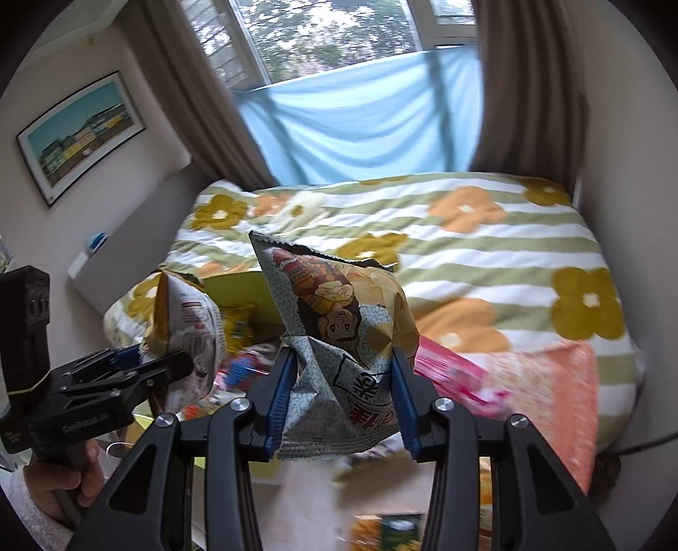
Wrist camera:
Query: what's the real distance the bed at (487,254) to the spot at (275,380)
Result: 30.1 inches
Query: Depth reading at the bed at (487,254)?
Result: 26.8 inches
Query: does the grey speckled snack bag at (339,322) sit further than 9.9 inches away from the lens
Result: no
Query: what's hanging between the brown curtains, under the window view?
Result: a light blue cloth
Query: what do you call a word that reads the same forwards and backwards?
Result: a palindrome
Query: In this picture, how far from the camera is the spot at (337,109)?
Result: 45.0 inches
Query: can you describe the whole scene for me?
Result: a black gripper is holding up a crinkly bag with a cartoon face on it, in a bedroom with a flowery striped bed. more colourful packets are gathered in front of the bed, and a second gripper held by a hand is on the left with another bag. behind the bed there's a window with brown curtains and a light blue cloth over its lower part.
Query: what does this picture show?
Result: a gripper holding a patterned bag up in a bedroom, with other packets and a bed behind it.
